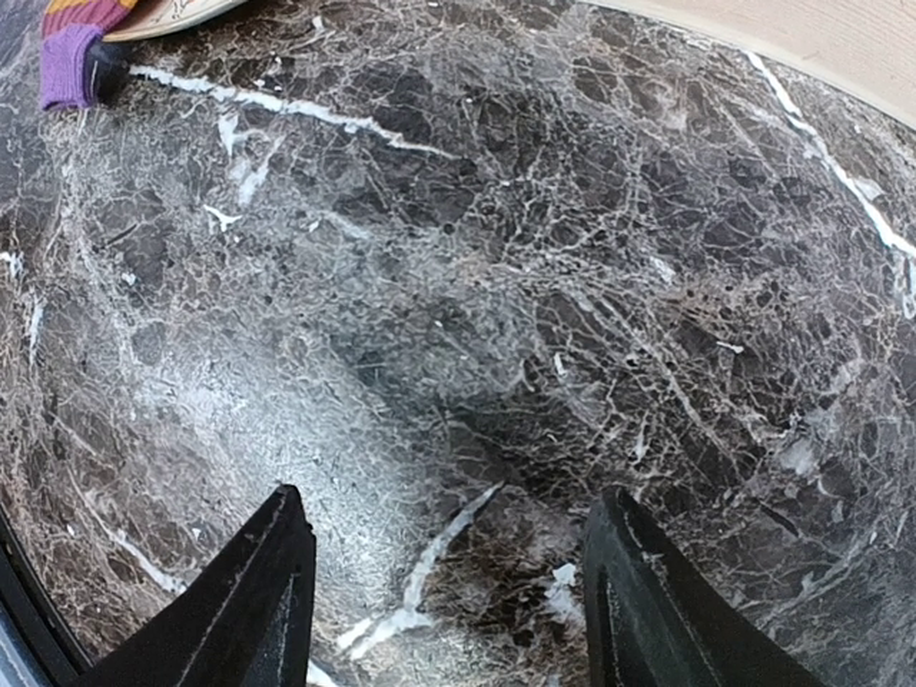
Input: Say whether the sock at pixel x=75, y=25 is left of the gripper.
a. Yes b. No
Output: a
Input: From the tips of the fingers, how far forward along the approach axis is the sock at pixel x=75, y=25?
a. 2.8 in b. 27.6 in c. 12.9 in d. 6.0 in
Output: d
